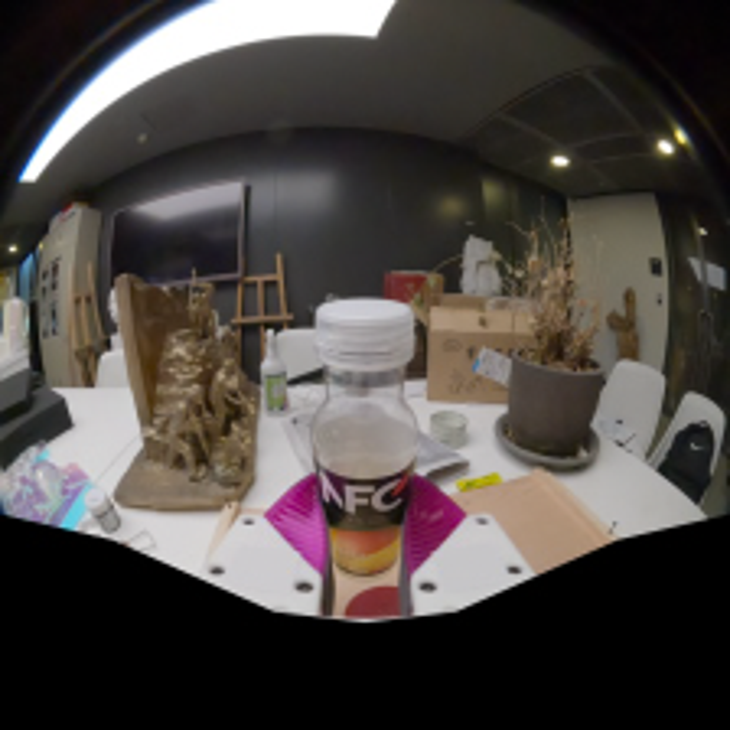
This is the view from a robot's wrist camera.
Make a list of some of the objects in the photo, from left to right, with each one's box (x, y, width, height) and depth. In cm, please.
1. bronze sculpture: [117, 277, 140, 231]; 42.7 cm
2. small white bottle: [261, 329, 26, 85]; 68.5 cm
3. white chair: [277, 329, 46, 52]; 168.3 cm
4. cardboard box: [427, 297, 107, 107]; 76.8 cm
5. brown paper envelope: [453, 469, 160, 105]; 32.9 cm
6. yellow marker: [456, 473, 46, 19]; 44.7 cm
7. potted dried plant: [502, 218, 101, 238]; 43.0 cm

